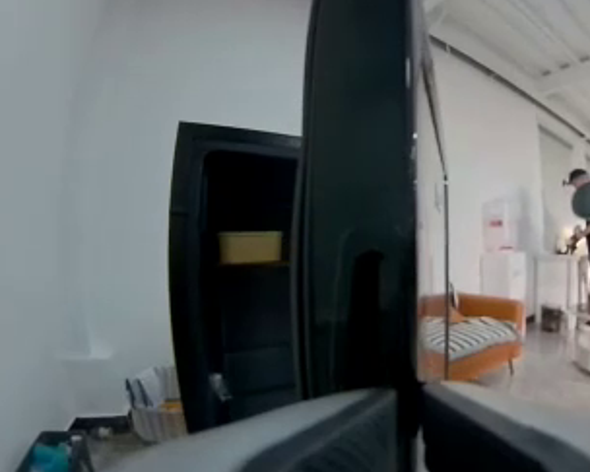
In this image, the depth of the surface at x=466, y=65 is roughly 2.155 metres.
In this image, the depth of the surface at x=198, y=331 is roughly 0.343 metres.
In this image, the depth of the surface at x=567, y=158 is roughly 2.888 metres.
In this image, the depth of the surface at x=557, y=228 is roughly 2.716 metres.
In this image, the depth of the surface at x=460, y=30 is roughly 1.986 metres.
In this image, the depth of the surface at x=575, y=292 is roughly 1.951 metres.
